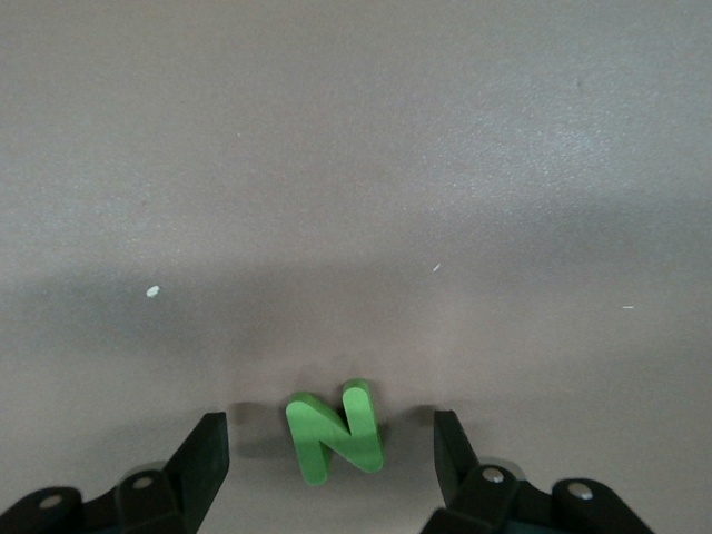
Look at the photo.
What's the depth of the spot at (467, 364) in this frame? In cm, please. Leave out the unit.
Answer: 15.6
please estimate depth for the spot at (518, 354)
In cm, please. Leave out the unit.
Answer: 15.6
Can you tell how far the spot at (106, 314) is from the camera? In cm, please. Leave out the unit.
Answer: 15.7
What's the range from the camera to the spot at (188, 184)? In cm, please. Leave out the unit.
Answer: 15.2
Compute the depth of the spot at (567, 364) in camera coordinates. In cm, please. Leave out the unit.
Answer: 15.6
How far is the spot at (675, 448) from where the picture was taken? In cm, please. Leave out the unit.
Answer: 15.8
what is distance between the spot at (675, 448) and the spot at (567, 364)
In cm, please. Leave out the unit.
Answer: 5.2
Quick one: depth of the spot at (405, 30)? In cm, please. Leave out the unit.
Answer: 14.6
